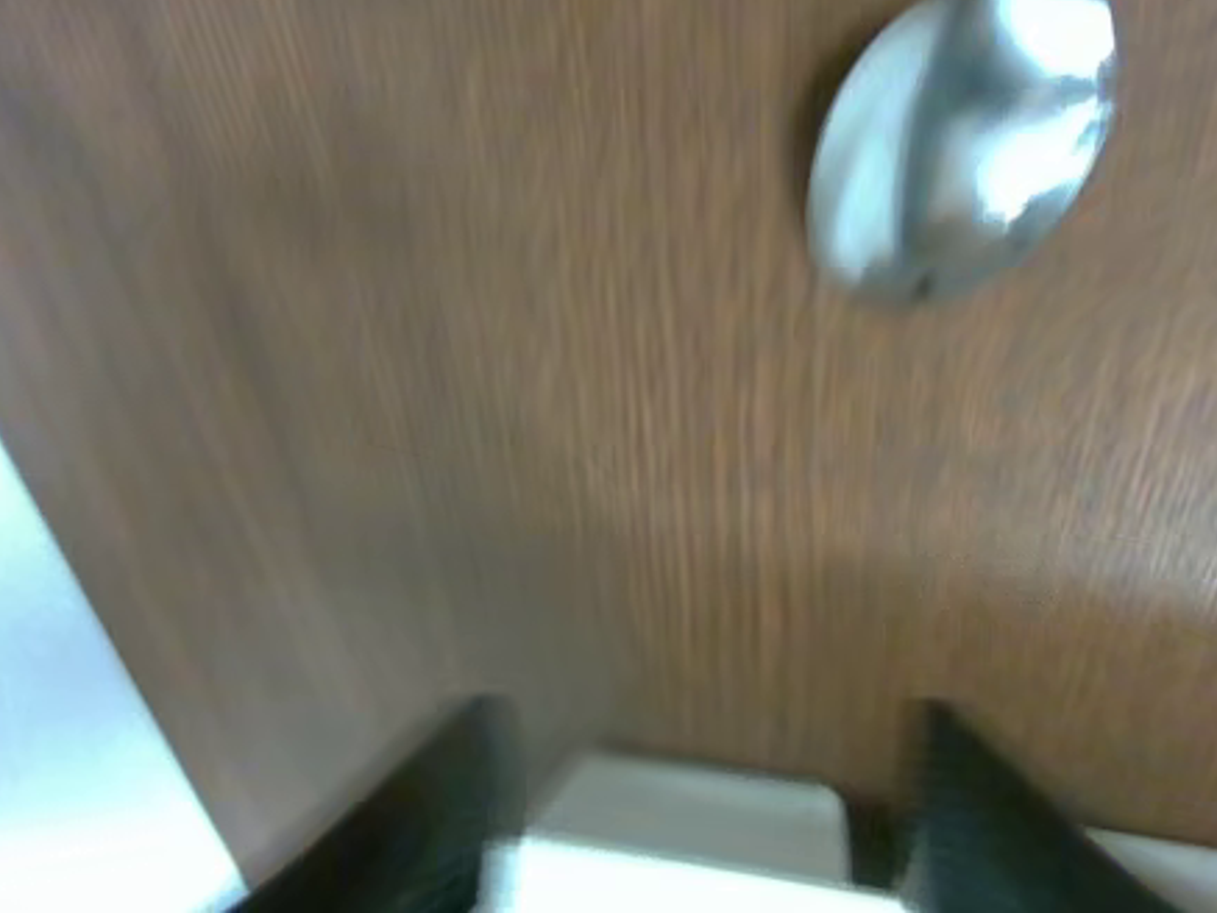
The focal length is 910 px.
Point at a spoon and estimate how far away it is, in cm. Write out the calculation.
Location: (962, 143)
Opposite edges: (880, 35), (1091, 171)
Size in pixels = sqrt((1091 - 880)^2 + (171 - 35)^2) = 251 px
Actual size ≈ 4.3 cm
Depth = focal length * actual size / size in pixels = 910 * 4.3 / 251 = 15.6 cm
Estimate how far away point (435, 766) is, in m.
0.075
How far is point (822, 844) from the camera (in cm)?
23.1
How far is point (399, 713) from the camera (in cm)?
29.5
